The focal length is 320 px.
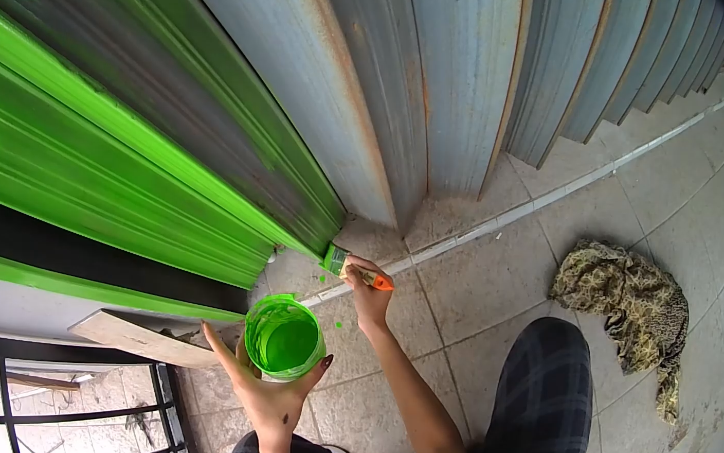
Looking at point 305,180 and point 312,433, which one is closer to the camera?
point 305,180

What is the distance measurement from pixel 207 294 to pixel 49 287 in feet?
1.226

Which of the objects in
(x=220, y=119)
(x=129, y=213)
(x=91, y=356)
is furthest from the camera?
(x=91, y=356)

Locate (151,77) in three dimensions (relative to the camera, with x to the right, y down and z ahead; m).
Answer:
(-0.147, -0.116, 0.176)

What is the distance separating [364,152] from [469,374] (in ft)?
1.507

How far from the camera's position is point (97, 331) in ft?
1.180

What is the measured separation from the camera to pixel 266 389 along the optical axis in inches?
10.86

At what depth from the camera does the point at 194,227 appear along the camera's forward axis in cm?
40.1

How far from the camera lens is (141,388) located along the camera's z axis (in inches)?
24.50

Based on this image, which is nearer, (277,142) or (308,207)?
(277,142)

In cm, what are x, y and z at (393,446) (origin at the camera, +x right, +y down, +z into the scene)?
(8.1, 42.8, 51.6)

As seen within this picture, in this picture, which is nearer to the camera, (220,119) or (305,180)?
(220,119)

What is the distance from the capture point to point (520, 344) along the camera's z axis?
35.4cm

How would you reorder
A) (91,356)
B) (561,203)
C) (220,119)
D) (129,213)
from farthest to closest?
(561,203), (91,356), (129,213), (220,119)

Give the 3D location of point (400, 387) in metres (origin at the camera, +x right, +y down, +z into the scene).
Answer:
(0.060, 0.220, 0.400)

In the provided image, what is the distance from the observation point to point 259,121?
306 millimetres

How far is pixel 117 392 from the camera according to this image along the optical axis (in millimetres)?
620

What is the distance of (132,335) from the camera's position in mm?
404

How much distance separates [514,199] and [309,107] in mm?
476

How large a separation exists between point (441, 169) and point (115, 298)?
543 mm

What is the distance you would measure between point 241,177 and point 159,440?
0.762 m

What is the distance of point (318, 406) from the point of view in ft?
1.850

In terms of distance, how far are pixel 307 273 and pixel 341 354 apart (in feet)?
0.589
